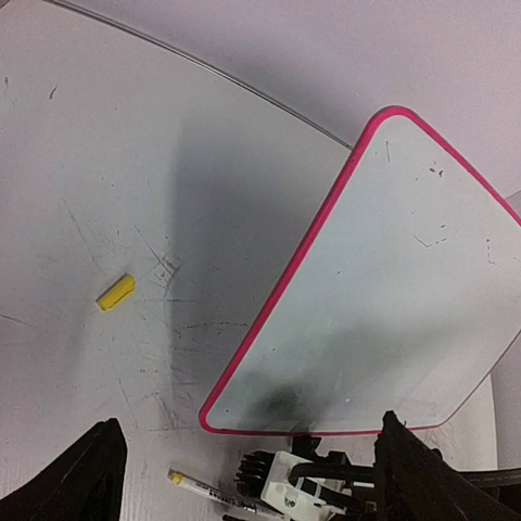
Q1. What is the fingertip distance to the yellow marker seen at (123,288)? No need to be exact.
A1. Approximately 11 in

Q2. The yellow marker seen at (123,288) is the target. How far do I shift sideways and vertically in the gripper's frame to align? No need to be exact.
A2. 5 in left; 3 in down

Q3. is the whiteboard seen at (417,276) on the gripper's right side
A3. Yep

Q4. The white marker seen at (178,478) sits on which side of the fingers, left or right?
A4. Left

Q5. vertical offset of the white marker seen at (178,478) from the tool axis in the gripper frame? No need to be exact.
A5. 9 in down

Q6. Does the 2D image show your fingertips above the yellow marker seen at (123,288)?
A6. Nope

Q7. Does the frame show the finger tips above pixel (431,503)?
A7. Yep

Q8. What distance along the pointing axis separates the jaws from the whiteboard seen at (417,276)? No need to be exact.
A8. Approximately 7 in

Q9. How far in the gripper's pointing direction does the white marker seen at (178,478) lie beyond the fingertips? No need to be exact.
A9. Approximately 4 in

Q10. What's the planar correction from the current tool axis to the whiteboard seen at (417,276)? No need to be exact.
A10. 5 in right; 2 in down

